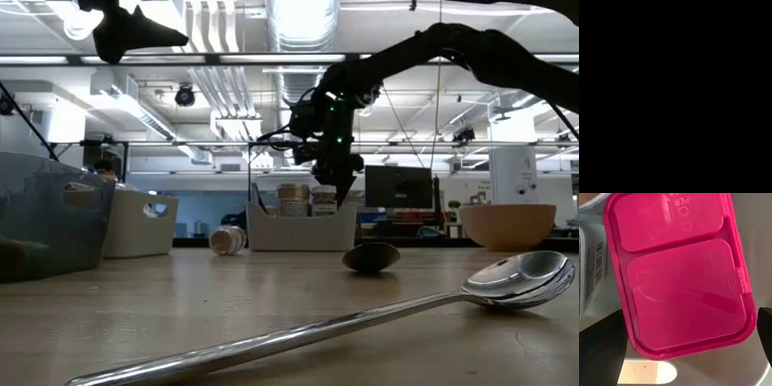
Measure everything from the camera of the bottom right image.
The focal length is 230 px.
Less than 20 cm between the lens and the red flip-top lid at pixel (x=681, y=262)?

Yes

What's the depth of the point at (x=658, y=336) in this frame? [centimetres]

About 8.5 cm

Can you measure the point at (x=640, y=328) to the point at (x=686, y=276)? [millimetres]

About 25 mm

